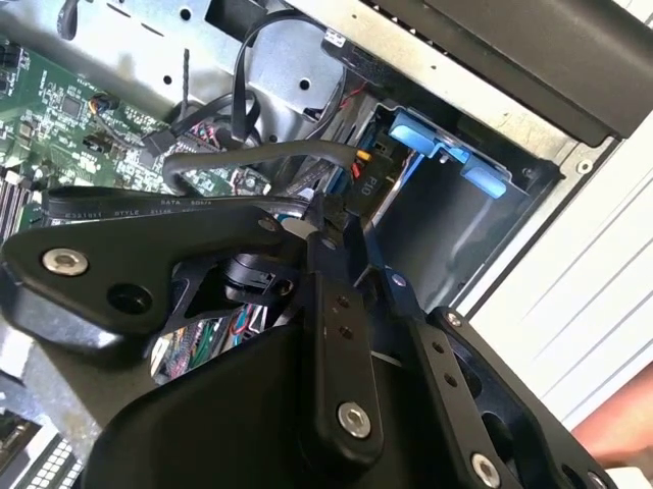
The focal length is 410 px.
the spot at (440, 195) depth value = 0.235 m
depth of the spot at (321, 252) = 0.113 m
the spot at (218, 249) vs the spot at (651, 328) nearer = The spot at (218, 249)
the spot at (280, 82) depth (from camera) = 0.192 m
depth order the spot at (47, 72) vs the spot at (370, 21) - farther = The spot at (47, 72)
